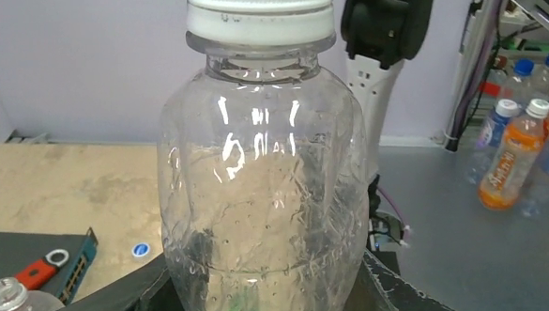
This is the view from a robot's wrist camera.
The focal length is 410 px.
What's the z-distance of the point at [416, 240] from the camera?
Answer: 709 mm.
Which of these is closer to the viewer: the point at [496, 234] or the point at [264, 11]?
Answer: The point at [264, 11].
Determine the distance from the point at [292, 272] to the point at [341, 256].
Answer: 14 mm.
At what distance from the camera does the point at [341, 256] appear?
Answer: 100 mm.
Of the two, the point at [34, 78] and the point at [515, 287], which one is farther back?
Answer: The point at [34, 78].
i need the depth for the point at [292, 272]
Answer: 93 mm.
